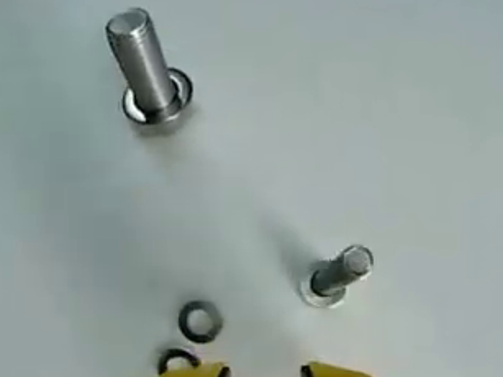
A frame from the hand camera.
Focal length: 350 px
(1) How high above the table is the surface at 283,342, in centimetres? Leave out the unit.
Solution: 0.0
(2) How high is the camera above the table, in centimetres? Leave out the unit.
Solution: 15.0
